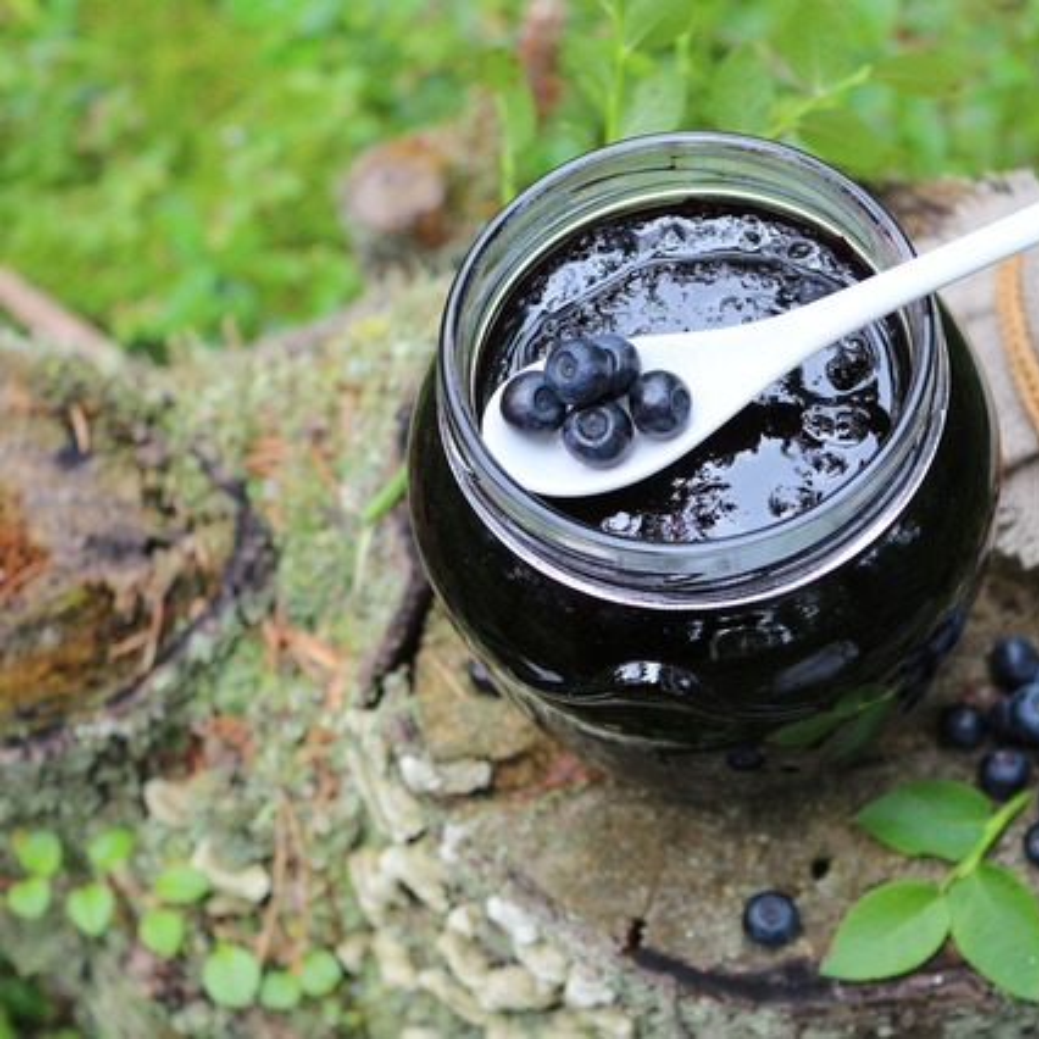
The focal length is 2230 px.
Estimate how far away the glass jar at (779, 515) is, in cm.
37.2
